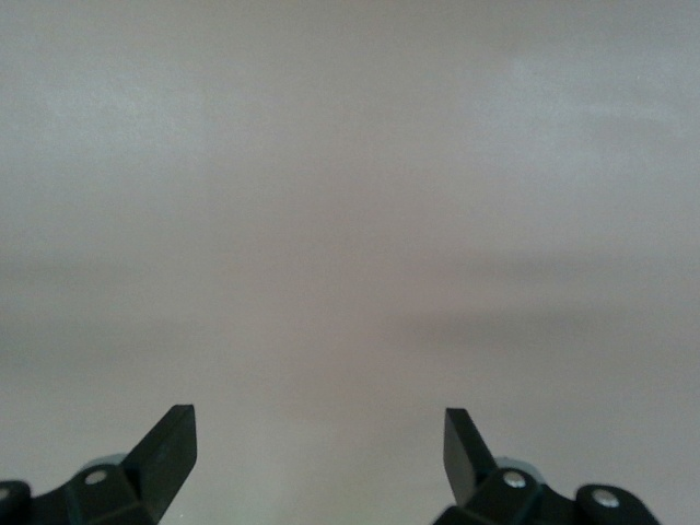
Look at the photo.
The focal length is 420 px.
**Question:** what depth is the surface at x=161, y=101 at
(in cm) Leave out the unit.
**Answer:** 47.9

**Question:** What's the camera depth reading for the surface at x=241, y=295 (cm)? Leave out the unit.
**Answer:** 52.7

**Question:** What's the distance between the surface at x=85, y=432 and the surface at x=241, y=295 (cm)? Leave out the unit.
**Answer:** 28.6

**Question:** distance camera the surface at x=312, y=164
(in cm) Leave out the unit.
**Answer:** 49.9

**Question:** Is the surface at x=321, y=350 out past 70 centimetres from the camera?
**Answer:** No

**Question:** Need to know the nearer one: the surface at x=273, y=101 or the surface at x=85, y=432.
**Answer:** surface at x=273, y=101

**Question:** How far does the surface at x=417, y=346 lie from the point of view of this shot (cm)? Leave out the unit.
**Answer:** 54.9

